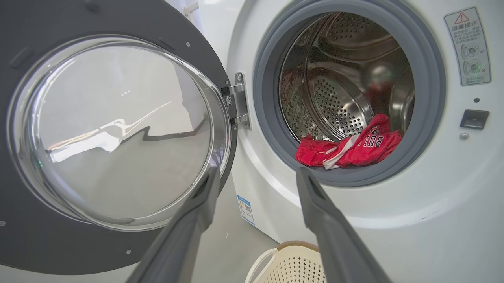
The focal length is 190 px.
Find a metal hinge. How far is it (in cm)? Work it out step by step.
Pixel: (233, 92)
Edge pixels: (225, 103), (246, 100)
Size in the image = sqrt((246 - 225)^2 + (103 - 100)^2) = 21 px
Real size ≈ 5.5 cm
Depth = focal length * real size / size in the image = 190 * 5.5 / 21 = 49.8 cm
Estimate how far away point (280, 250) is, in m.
0.473
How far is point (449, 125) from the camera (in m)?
0.233
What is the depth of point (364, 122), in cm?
64.5
